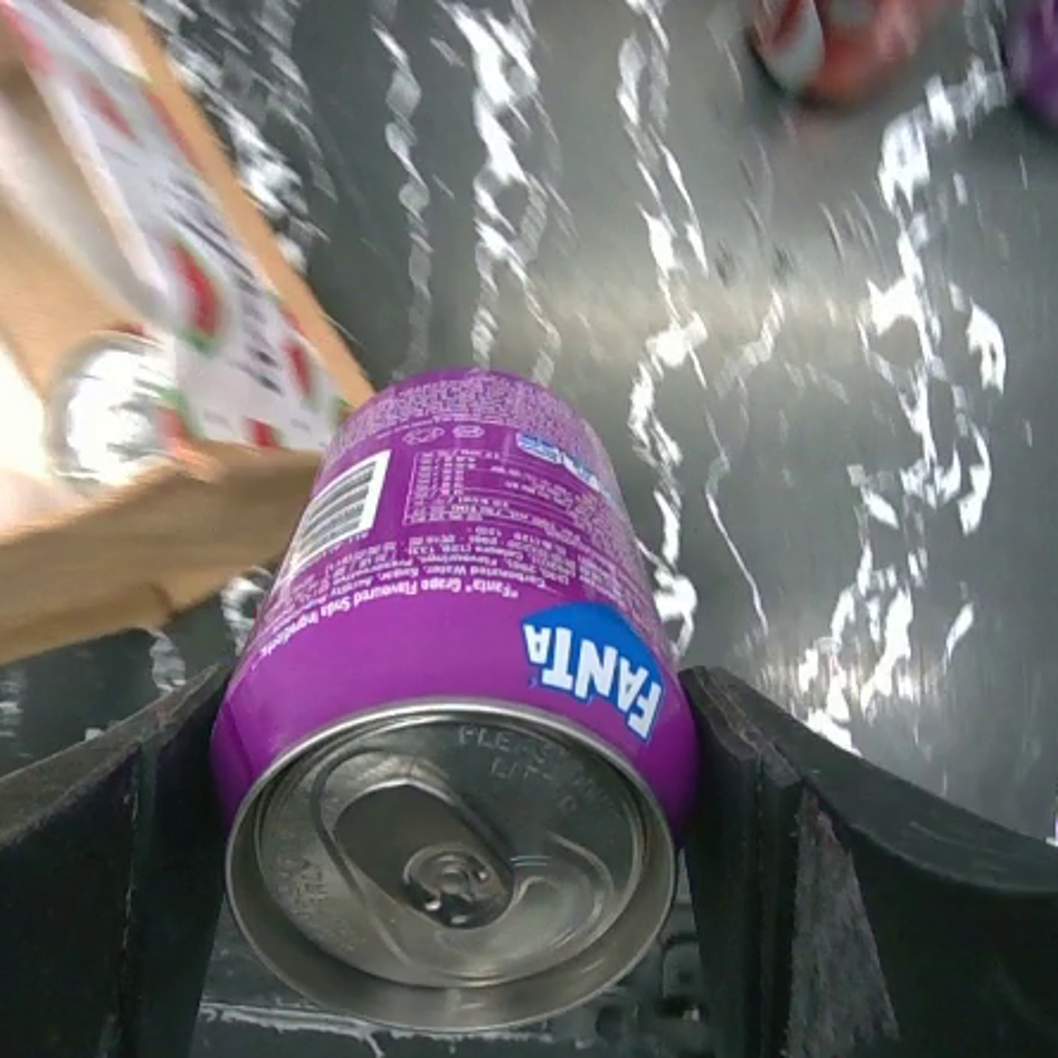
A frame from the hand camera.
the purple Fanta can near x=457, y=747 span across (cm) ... 6
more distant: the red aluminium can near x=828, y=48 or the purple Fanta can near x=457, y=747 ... red aluminium can
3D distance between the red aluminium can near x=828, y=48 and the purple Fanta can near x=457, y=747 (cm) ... 29
